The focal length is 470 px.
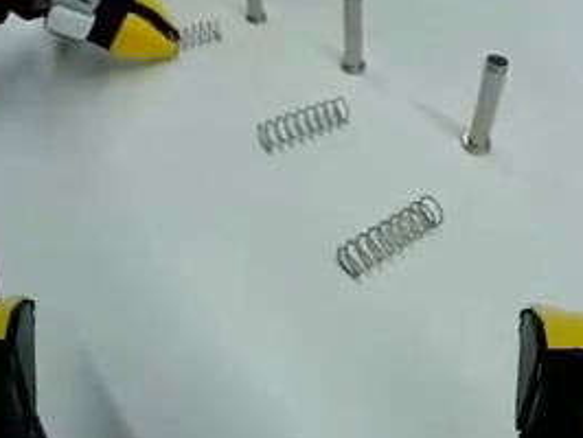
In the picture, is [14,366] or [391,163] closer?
[14,366]

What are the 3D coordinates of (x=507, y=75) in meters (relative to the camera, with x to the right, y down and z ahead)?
(0.149, -0.091, 0.282)

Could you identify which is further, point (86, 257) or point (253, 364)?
point (86, 257)

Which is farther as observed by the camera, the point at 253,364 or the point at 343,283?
the point at 343,283

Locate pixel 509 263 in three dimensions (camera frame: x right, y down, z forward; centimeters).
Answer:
(10.1, 2.5, 20.0)

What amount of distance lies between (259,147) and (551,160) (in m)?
0.168

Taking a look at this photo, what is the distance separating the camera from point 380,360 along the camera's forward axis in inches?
7.12

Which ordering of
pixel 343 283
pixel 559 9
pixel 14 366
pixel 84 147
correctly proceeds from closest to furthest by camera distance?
1. pixel 14 366
2. pixel 343 283
3. pixel 84 147
4. pixel 559 9

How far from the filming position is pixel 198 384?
0.179 metres

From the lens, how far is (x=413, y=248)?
21.1 cm

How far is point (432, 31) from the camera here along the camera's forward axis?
320mm

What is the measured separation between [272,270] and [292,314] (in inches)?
0.95

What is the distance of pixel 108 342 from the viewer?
0.624 ft

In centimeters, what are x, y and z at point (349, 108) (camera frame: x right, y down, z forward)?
(3.5, -6.6, 27.3)

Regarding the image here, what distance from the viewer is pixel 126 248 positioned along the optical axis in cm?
22.0

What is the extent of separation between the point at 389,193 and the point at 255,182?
2.72 inches

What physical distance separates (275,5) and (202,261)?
9.75 inches

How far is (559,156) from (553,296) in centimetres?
9.3

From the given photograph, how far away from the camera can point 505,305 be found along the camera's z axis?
18.8cm

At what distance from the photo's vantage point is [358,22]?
26.6cm

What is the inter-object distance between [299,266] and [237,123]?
0.105m

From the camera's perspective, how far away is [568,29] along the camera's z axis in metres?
0.316

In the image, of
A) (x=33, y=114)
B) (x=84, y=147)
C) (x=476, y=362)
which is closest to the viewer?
(x=476, y=362)
